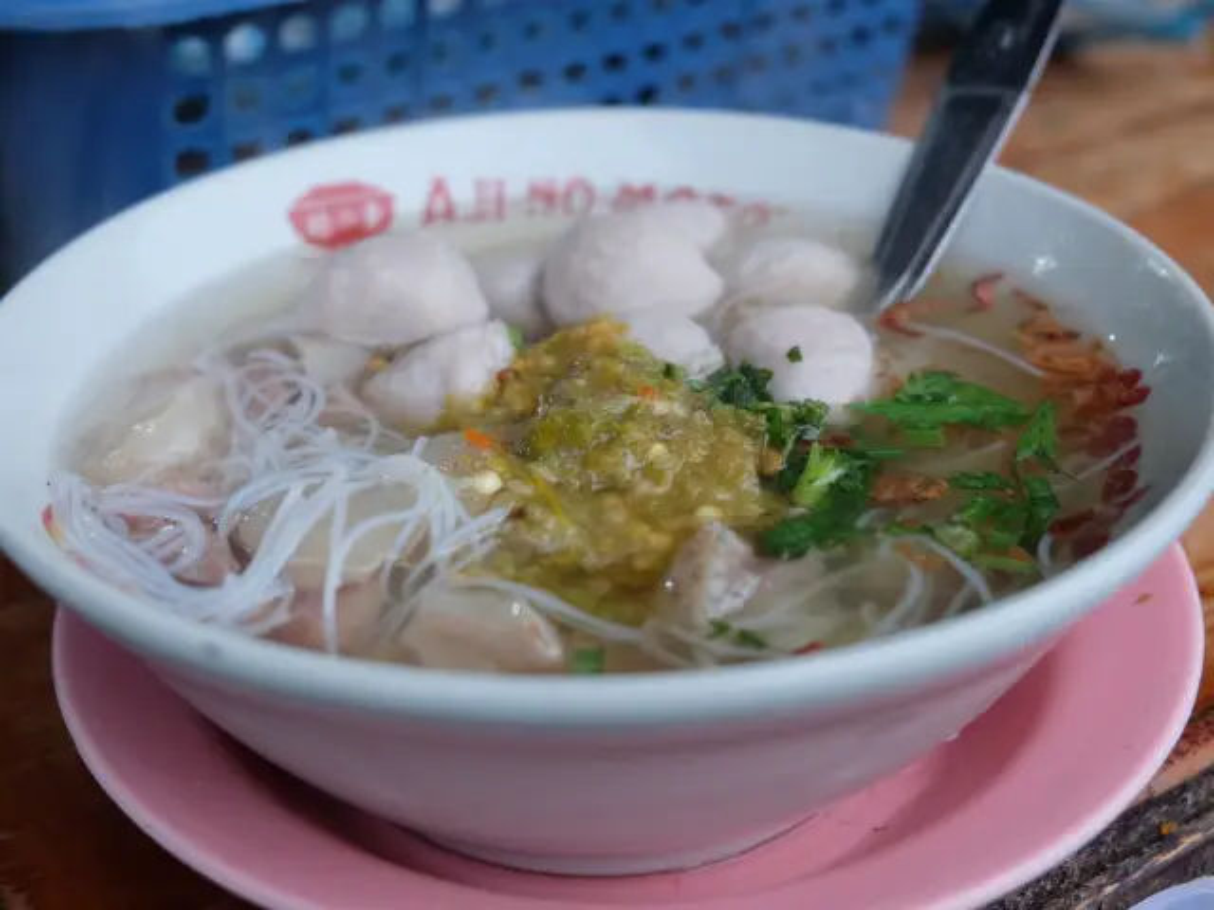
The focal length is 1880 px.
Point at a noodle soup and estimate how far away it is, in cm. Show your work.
Pixel: (607, 454)
Opposite edges: (54, 484), (1131, 431)
Span in pixels = √((1131 − 54)² + (484 − 431)²) = 1078 px
Real span ≈ 15.8 cm
Distance from the camera = focal length × real span ÷ span in pixels = 1880 × 15.8 ÷ 1078 = 27.6 cm
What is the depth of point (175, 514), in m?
0.267
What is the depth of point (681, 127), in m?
0.354
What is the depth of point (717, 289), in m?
0.322
